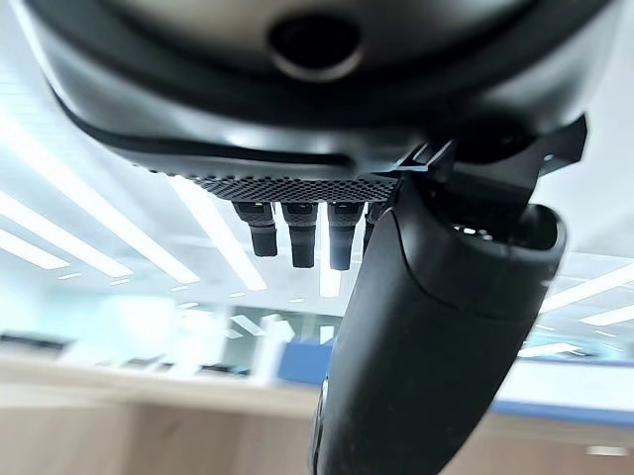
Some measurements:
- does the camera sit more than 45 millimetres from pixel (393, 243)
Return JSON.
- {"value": true}
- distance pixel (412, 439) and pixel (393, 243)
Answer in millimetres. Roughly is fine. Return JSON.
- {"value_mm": 46}
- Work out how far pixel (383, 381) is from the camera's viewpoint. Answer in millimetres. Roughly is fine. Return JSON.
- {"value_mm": 66}
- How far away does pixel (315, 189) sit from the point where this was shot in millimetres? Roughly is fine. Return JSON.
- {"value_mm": 81}
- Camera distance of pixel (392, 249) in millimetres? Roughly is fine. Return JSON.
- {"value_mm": 59}
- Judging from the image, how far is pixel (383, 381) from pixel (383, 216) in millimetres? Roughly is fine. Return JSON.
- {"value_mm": 36}
